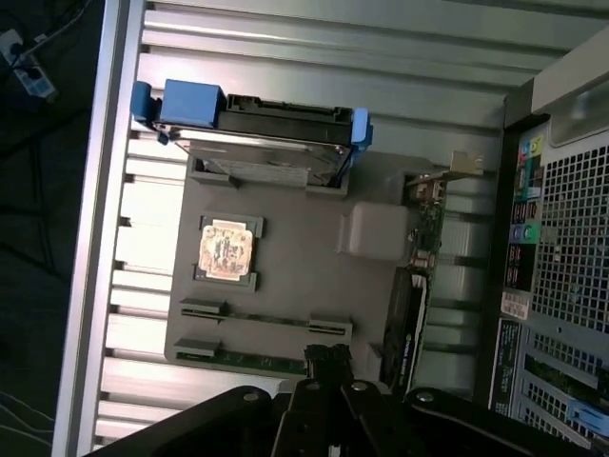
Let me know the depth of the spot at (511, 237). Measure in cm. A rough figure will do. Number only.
31
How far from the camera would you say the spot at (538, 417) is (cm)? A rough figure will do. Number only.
28
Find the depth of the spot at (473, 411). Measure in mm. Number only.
91
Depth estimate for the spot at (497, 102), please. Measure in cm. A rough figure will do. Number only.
34
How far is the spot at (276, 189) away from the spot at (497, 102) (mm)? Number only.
215
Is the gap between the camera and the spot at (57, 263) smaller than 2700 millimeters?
Yes
